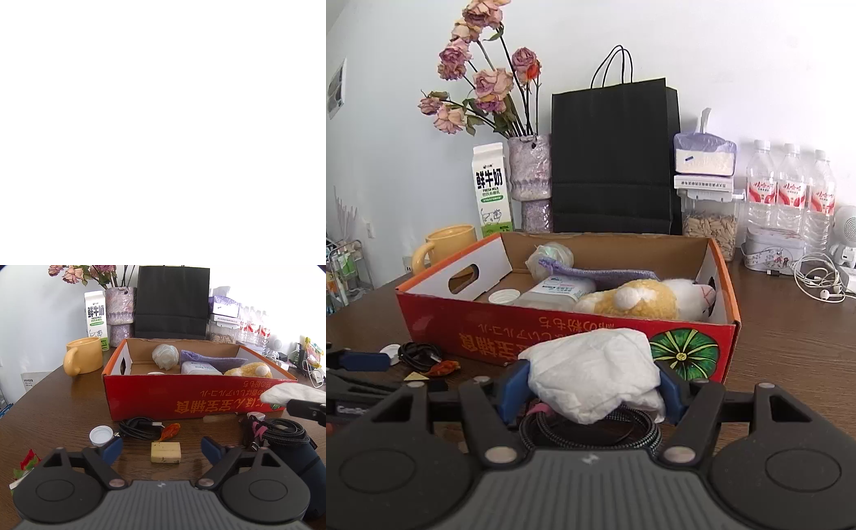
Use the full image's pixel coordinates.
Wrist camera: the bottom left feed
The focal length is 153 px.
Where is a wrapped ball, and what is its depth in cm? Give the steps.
Pixel: (165, 357)
Opposite edges: (155, 363), (176, 349)
Apparent size = √((176 - 155)² + (363 - 349)²) = 25 px
True size ≈ 5.8 cm
Distance from the camera = focal length · true size / apparent size = 153 · 5.8 / 25 = 35.5 cm
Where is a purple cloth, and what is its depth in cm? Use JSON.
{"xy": [212, 360], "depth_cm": 28.3}
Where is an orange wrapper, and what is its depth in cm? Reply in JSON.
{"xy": [170, 431], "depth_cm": 17.9}
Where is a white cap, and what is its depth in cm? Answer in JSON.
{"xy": [100, 435], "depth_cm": 16.8}
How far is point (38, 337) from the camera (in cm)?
62.3
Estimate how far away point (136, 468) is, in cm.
14.5
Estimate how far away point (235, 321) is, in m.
0.414
